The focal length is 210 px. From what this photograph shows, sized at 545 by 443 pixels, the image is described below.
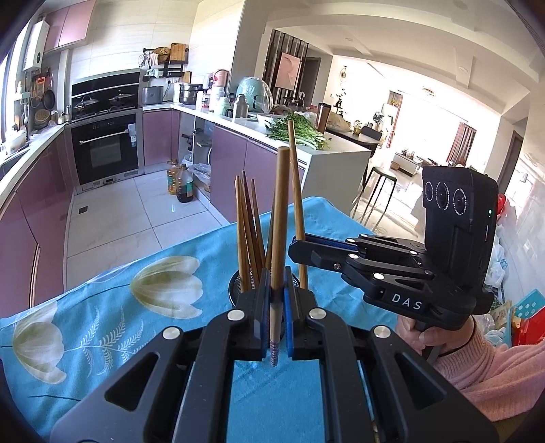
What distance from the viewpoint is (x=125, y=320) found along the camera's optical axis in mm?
225

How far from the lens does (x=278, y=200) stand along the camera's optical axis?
0.314ft

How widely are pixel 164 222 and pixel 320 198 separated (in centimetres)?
131.4

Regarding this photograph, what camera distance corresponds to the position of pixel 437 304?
0.293ft

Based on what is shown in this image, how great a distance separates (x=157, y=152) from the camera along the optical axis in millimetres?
1968

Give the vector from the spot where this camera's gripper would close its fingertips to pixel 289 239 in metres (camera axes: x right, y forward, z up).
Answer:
(0.032, 0.320, -0.007)

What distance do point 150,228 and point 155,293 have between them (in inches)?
52.78

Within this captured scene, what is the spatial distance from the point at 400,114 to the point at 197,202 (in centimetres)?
564.1

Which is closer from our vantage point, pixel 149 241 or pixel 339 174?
pixel 339 174

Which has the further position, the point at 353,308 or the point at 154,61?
the point at 154,61

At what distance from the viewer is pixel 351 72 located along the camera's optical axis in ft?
12.240

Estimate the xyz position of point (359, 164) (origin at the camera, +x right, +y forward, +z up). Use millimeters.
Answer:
(480, 1094, 315)

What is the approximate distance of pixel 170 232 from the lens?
1.405m

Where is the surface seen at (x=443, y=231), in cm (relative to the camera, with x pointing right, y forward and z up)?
(13.6, 12.9, -0.9)

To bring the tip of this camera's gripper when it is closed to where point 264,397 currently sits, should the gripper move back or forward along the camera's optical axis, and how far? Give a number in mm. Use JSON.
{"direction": "forward", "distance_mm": 63}

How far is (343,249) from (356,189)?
1176 millimetres

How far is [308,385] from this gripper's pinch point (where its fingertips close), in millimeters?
208

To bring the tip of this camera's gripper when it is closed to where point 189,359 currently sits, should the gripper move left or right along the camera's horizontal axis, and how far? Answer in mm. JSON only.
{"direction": "left", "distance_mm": 32}

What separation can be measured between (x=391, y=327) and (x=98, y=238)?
1760mm

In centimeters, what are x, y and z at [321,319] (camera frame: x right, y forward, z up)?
(1.8, 7.4, -3.9)

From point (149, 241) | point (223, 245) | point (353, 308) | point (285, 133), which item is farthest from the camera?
point (149, 241)

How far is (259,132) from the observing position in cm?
92.8

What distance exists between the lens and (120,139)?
1.584 metres

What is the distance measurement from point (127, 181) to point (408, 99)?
250.17 inches

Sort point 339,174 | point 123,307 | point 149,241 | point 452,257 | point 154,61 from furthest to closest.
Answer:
point 154,61 → point 149,241 → point 339,174 → point 123,307 → point 452,257

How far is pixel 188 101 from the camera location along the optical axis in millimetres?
1661

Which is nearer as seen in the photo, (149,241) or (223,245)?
(223,245)
